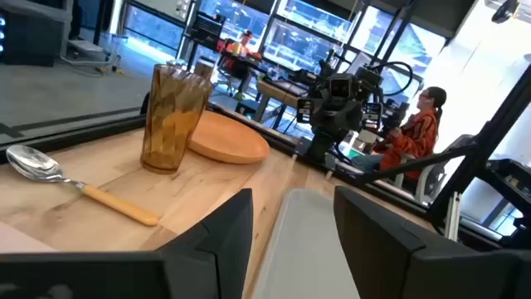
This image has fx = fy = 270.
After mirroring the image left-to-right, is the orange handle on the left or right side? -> Right
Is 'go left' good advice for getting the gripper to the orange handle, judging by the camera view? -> Yes
